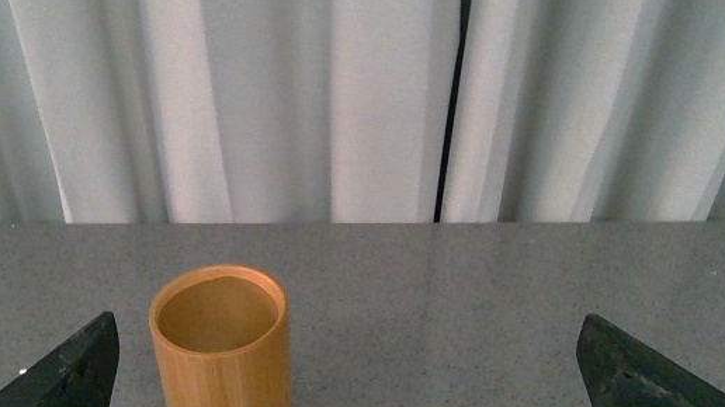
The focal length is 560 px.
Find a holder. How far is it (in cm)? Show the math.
Position in the image: (222, 378)
Opposite edges: (162, 382), (290, 377)
Span in the image = sqrt((290 - 162)^2 + (382 - 377)^2) = 128 px
Real span: about 7.6 cm
Distance from the camera = focal length * real span / span in the image = 560 * 7.6 / 128 = 33.2 cm
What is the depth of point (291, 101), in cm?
60.6
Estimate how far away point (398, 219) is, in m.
0.65
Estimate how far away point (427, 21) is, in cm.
52.5
